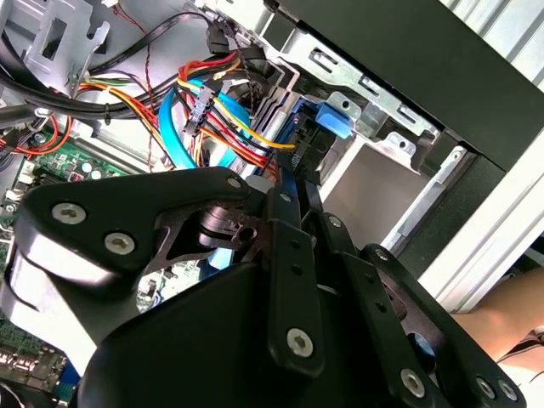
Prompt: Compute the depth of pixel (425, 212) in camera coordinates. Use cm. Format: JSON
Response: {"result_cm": 17.1}

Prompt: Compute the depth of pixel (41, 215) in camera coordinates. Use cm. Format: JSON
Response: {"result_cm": 6.5}

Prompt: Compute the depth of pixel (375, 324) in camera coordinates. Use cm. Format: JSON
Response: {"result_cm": 7.7}

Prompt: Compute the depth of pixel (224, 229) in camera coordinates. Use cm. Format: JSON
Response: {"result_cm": 10.8}

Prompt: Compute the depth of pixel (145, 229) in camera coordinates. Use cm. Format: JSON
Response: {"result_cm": 7.5}

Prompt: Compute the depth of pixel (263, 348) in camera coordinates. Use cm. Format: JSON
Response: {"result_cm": 6.2}

